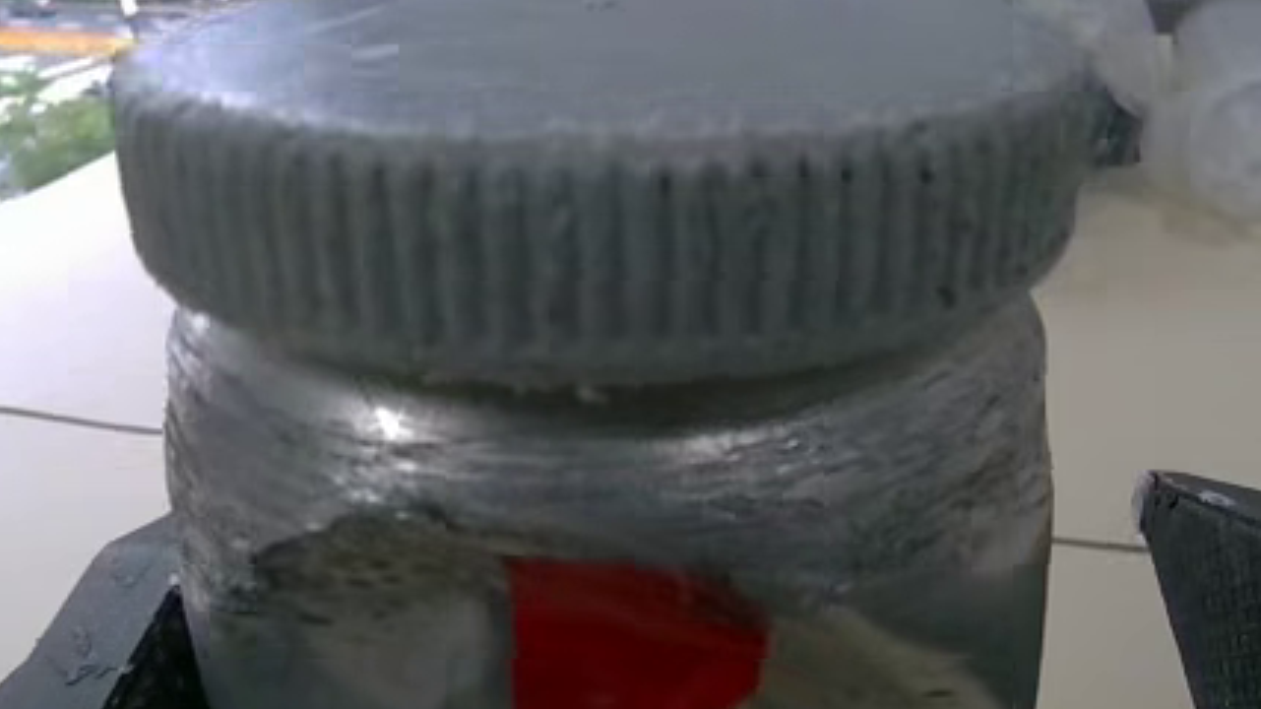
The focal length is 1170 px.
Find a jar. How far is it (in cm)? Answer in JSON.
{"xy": [612, 438], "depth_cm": 5.7}
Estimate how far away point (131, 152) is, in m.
0.058
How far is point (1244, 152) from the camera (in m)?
0.312
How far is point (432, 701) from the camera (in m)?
0.060
